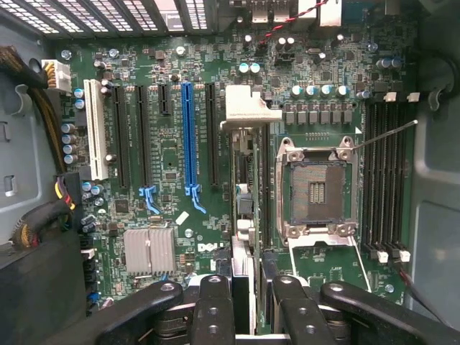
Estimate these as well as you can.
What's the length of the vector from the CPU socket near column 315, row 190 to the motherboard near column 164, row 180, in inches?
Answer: 5.5
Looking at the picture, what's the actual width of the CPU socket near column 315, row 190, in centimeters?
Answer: 7.7
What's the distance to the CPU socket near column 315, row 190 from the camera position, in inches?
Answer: 10.4
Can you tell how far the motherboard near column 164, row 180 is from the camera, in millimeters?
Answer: 261
